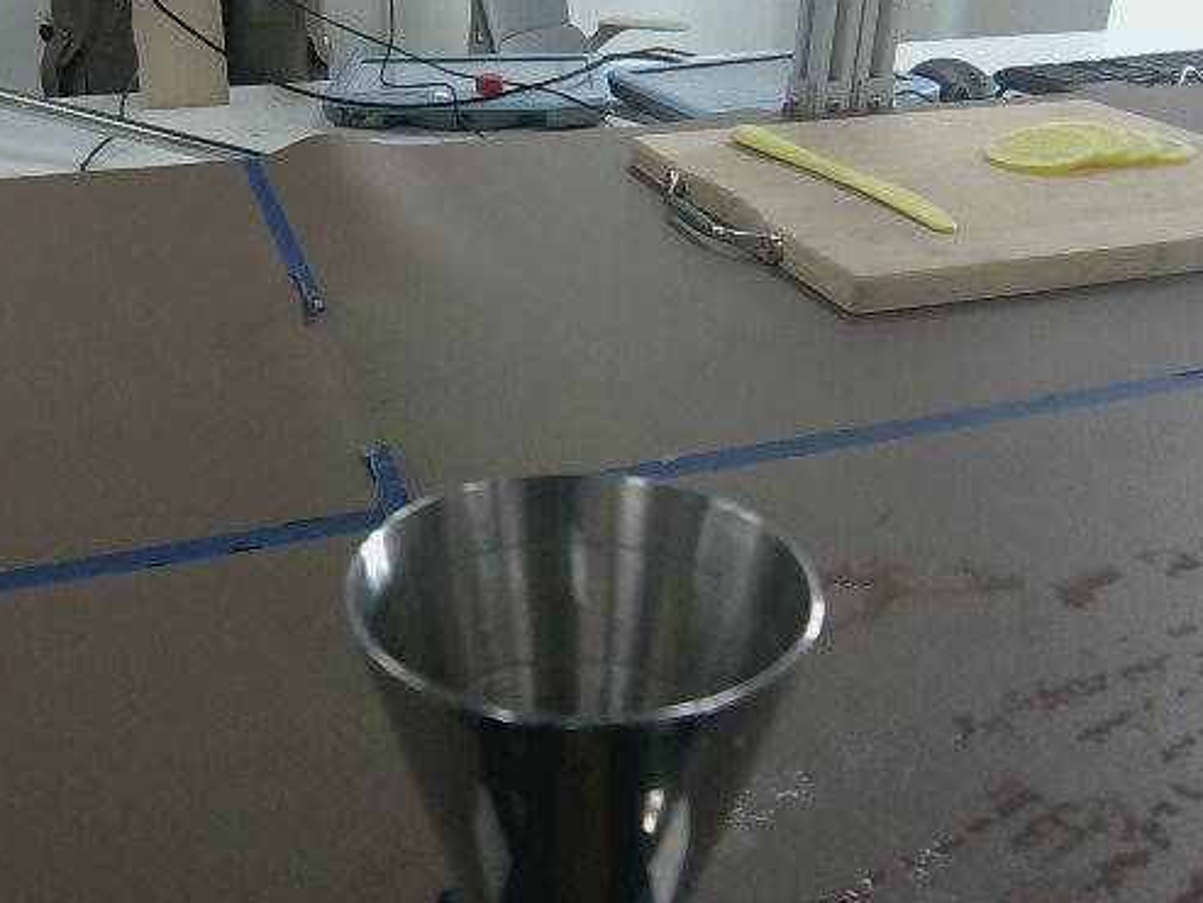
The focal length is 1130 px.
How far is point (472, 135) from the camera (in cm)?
114.3
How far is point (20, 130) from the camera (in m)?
1.152
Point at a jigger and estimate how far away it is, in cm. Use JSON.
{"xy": [584, 645], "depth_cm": 20.2}
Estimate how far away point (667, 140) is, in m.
0.659
